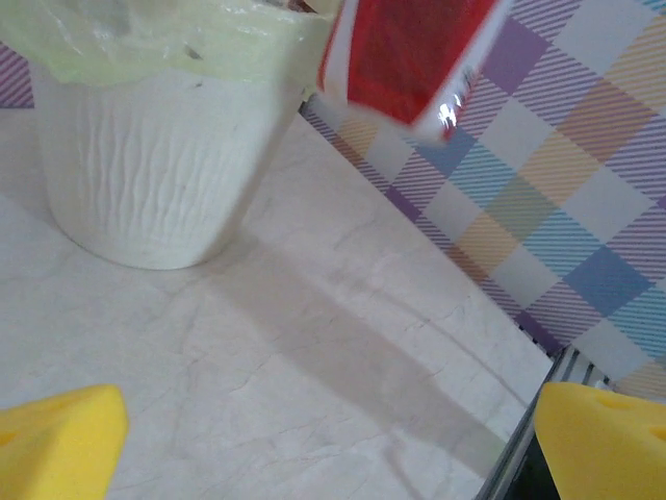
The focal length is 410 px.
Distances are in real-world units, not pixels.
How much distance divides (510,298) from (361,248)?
321mm

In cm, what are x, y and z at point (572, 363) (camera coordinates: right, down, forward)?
(40.6, 18.4, 66.8)

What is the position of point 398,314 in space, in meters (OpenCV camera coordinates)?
(0.099, 0.087, 0.569)

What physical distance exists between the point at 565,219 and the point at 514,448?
37.2 centimetres

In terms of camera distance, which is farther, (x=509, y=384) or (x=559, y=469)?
(x=509, y=384)

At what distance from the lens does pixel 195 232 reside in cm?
42.4

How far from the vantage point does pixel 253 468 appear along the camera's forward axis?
1.166 ft

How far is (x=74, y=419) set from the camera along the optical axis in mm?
75

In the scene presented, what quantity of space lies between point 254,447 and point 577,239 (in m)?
0.585

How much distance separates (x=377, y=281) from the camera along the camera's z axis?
1.962 feet

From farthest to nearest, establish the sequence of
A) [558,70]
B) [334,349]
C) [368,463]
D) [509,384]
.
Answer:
[558,70] > [509,384] > [334,349] > [368,463]

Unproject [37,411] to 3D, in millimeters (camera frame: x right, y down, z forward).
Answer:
(-54, 30, 76)

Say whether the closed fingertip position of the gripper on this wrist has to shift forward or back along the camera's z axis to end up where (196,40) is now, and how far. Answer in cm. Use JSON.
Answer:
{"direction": "forward", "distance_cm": 17.2}

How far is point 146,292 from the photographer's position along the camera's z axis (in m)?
0.427

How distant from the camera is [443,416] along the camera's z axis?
482 mm

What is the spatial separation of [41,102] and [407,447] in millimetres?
474

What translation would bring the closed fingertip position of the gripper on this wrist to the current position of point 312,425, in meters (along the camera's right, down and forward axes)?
(-0.015, 0.138, 0.313)

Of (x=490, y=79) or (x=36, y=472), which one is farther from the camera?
(x=490, y=79)

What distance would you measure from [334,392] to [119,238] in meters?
0.274

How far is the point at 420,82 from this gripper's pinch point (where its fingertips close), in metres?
0.129

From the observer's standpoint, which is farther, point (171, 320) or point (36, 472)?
point (171, 320)

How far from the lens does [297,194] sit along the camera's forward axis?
66.1 centimetres

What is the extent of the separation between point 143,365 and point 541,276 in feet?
2.098

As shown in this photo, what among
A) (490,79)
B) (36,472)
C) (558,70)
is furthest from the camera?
(490,79)

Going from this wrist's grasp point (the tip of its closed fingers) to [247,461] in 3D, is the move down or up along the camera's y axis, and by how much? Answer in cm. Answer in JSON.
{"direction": "down", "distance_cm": 15.0}

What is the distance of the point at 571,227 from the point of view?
25.86 inches

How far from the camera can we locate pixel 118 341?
0.380 metres
